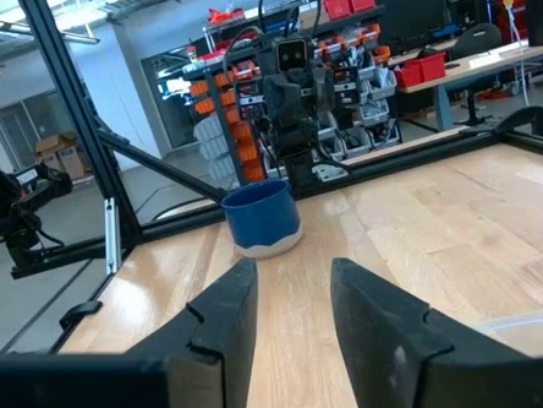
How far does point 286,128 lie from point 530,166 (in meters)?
0.38

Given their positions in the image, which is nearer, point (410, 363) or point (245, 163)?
point (410, 363)

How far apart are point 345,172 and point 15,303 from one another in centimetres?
307.4

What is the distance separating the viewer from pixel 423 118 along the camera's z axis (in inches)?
147.63

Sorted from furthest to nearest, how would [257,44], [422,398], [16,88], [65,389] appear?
[16,88] → [257,44] → [422,398] → [65,389]

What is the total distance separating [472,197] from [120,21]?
550.7 centimetres

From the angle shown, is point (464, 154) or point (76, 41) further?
point (76, 41)

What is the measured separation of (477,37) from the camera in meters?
2.82

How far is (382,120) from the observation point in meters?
2.19

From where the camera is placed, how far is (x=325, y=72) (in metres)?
0.58

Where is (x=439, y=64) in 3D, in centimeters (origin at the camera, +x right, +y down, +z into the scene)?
(88.3, -73.4, 211.7)

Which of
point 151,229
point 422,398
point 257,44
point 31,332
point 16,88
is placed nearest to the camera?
point 422,398

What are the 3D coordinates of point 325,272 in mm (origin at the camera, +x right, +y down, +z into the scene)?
(64, 82, 476)

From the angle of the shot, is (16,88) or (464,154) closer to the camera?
(464,154)

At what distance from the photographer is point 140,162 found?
737 mm

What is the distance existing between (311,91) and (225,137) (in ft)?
6.86

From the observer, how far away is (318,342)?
365 mm

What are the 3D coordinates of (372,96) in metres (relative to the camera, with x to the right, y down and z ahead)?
(0.526, -0.564, 2.100)

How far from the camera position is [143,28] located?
507.9cm

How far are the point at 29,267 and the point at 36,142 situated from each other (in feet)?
16.47

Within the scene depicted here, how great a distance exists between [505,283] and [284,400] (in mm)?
227

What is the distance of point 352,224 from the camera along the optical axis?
1.905 feet

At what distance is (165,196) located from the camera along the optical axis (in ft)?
12.41
